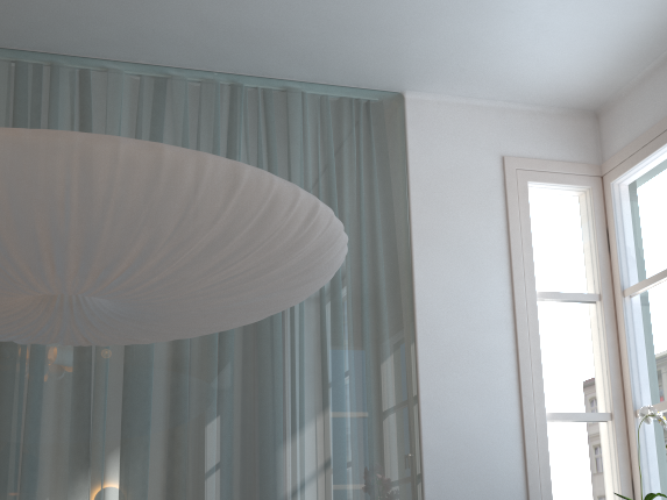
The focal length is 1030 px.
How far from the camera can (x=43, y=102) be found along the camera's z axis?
161 inches

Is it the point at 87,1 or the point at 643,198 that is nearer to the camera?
the point at 87,1

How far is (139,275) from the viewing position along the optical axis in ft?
7.91

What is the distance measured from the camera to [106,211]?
7.15ft

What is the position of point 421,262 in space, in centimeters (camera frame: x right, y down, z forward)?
(37, 5, 431)

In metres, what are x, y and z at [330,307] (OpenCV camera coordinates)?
(-0.01, 0.23, 4.14)

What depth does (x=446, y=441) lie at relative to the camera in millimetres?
4098

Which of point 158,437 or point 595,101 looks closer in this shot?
point 158,437

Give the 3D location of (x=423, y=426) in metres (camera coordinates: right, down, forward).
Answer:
(0.36, 0.71, 4.09)

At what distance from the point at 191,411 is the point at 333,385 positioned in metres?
0.56

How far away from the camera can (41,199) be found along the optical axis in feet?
7.00

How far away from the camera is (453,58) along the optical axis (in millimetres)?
4240

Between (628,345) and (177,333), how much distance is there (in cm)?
224

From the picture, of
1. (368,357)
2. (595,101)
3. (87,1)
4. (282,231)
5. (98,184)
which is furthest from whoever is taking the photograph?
(595,101)

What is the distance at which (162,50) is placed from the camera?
4.15 meters

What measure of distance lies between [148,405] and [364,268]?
1.03 meters

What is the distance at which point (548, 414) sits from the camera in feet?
14.0

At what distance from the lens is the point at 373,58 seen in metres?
4.23

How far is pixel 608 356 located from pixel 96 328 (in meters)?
2.40

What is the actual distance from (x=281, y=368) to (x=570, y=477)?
93.4ft

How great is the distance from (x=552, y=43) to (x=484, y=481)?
179 cm

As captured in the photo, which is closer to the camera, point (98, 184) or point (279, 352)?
point (98, 184)

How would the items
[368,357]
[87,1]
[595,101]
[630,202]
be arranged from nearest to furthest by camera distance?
[87,1], [368,357], [595,101], [630,202]
